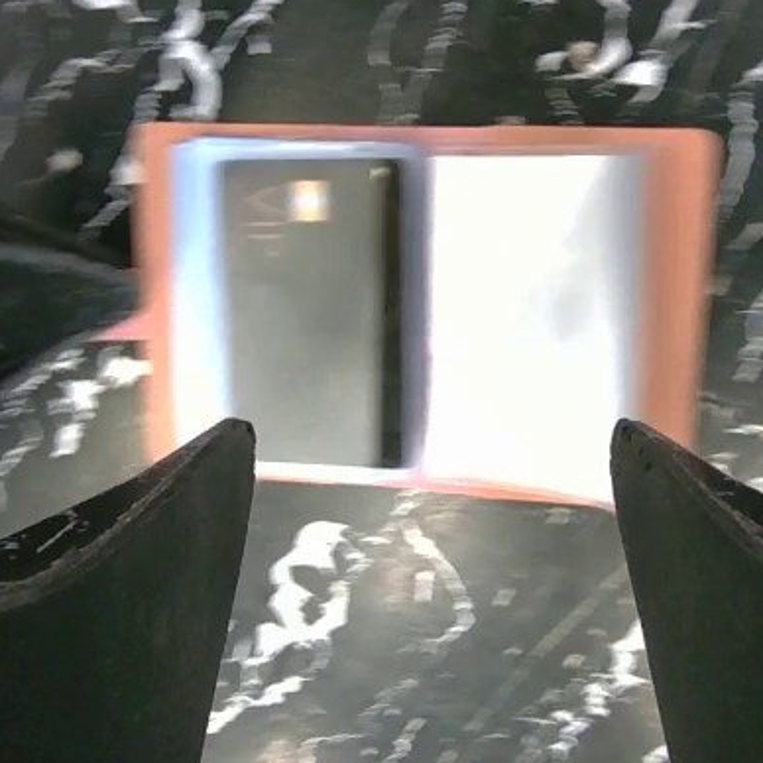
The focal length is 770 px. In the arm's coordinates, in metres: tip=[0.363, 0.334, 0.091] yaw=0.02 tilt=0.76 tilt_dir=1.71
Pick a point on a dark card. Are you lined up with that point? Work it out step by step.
Dark card: at (311, 223)
Where the gripper would land if it went straight down: (465, 385)
Gap right in the picture ≈ -0.042 m
Gap up in the picture ≈ 0.046 m
Picture right, in the arm's axes = (cos(yaw), sin(yaw)) = (cos(0.02), sin(0.02)) = (1.000, 0.020)
Picture up, in the arm's axes = (-sin(yaw), cos(yaw)) = (-0.020, 1.000)
Move = gap right · picture right + gap up · picture up = -0.042 · (1.000, 0.020) + 0.046 · (-0.020, 1.000) = (-0.043, 0.045) m
Goal = tip + move = (0.363, 0.334) + (-0.043, 0.045) = (0.320, 0.379) m
Distance to move = √((-0.043)² + 0.045²) = 0.062 m
Lined up (within 0.02 m)? 0.062 ≥ 0.02, so no
